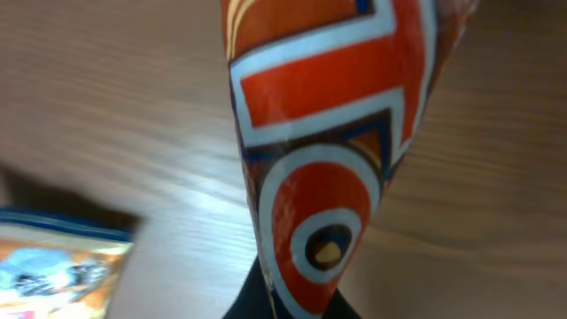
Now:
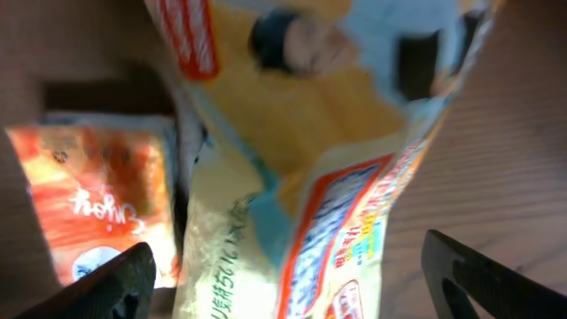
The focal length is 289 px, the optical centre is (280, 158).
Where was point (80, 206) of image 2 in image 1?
out of view
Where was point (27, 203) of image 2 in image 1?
out of view
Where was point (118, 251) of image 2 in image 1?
out of view
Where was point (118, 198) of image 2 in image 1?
out of view
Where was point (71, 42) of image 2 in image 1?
out of view
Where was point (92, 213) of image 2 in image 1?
out of view
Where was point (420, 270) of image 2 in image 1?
out of view
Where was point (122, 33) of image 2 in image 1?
out of view
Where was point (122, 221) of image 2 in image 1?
out of view
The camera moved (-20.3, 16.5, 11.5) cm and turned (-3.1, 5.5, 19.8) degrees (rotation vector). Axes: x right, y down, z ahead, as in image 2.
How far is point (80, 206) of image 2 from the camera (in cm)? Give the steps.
Same point in image 1: out of view, so can't triangulate
Depth ≈ 10.6 cm
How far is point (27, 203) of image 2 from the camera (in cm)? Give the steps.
Same point in image 1: out of view, so can't triangulate
Depth ≈ 12.8 cm
